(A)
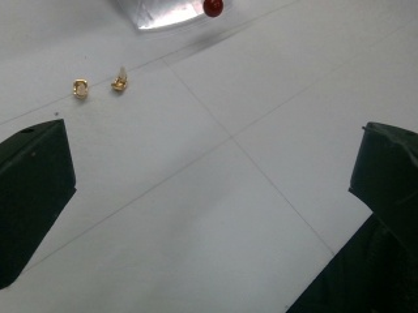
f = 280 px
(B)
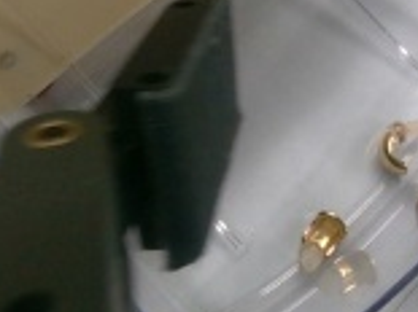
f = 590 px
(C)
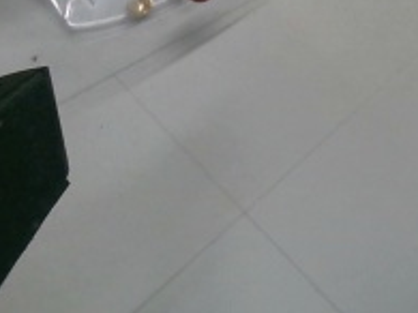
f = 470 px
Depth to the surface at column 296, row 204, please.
0.214 m

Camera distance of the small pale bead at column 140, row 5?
0.249 m

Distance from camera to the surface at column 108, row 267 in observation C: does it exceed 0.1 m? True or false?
true

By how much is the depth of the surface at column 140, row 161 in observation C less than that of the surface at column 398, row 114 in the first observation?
0.063 m

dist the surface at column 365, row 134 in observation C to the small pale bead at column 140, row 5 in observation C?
0.138 m

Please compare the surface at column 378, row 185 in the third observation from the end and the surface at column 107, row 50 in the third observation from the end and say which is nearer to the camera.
the surface at column 378, row 185 in the third observation from the end

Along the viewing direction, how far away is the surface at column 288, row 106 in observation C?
0.242 m

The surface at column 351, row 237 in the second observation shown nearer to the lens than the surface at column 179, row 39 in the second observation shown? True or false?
false

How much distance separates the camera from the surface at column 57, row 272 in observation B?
0.063 m

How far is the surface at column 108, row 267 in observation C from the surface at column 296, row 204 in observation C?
0.086 m

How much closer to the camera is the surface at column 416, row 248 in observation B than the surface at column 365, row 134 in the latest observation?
0.086 m

